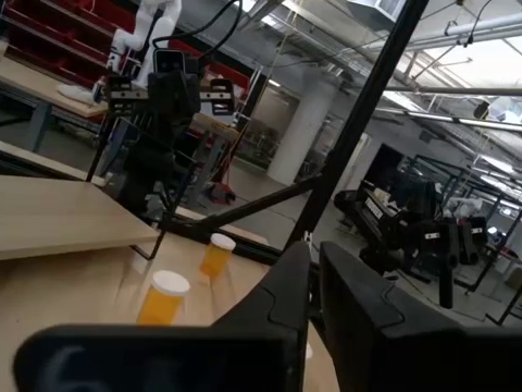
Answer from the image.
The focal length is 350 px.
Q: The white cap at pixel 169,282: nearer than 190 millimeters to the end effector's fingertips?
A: No
